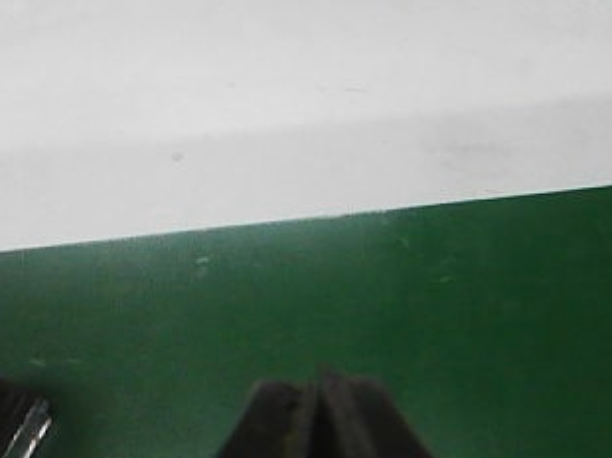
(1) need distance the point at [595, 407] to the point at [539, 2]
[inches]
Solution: approx. 8.5 inches
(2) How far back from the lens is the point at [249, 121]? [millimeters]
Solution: approx. 418 millimeters
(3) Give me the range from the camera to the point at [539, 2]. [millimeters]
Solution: approx. 448 millimeters
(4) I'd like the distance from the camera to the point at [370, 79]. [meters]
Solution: approx. 0.428 meters
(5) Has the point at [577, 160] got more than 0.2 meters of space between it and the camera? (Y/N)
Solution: Y
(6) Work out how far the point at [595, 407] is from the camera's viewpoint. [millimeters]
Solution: approx. 304 millimeters
